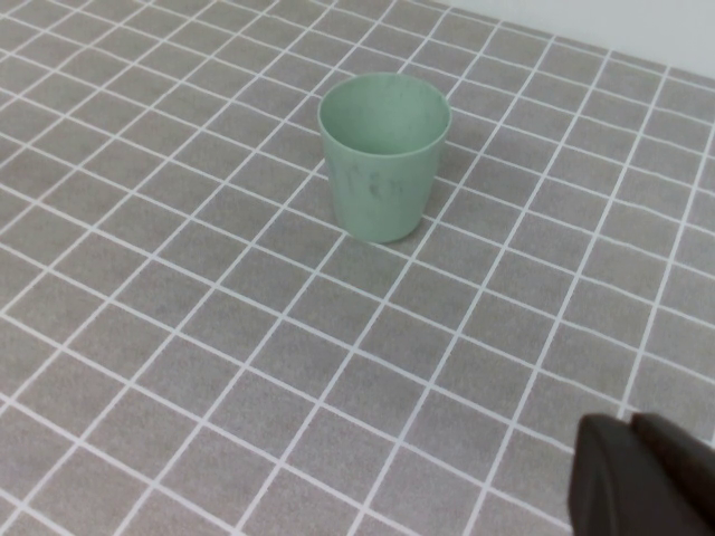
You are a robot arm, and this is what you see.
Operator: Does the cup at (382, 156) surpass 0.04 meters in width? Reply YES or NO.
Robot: YES.
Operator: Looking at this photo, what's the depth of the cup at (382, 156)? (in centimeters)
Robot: Approximately 37.7 centimeters.
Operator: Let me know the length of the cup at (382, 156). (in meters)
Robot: Approximately 0.105 meters.
